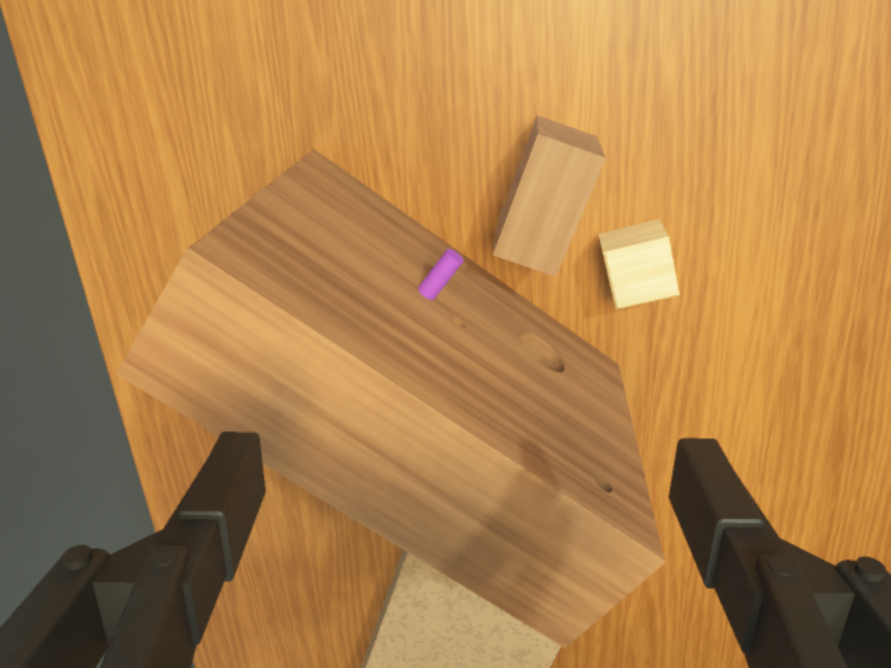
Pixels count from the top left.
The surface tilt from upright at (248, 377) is 90°.
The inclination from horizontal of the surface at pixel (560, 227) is 0°.
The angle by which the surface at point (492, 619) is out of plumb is 90°.
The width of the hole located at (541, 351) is 2.6 cm.
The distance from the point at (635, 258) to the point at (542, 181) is 5.9 cm.
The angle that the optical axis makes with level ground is 64°.
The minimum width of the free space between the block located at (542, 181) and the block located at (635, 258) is 1.8 cm.
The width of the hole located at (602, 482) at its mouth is 0.9 cm.
